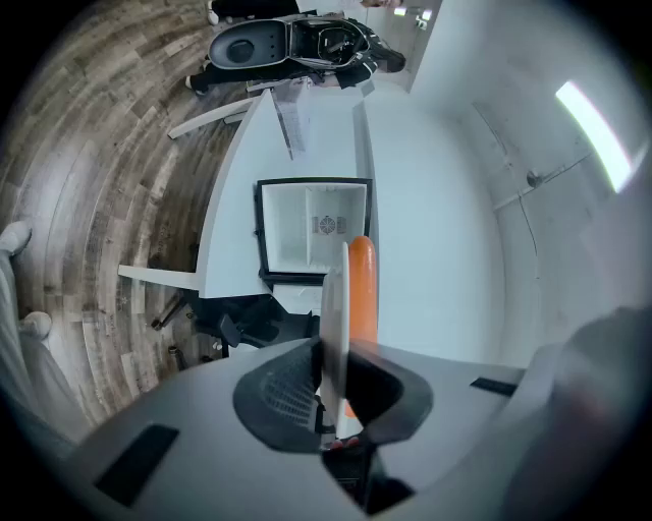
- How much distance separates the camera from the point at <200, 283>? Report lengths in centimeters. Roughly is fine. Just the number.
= 36
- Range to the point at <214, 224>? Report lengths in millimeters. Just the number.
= 383
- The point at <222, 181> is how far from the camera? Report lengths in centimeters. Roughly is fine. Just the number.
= 41
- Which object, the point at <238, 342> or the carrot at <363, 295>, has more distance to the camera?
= point at <238, 342>
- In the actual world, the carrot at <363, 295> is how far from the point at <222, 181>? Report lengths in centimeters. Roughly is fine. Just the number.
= 54
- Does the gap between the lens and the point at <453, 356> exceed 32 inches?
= yes
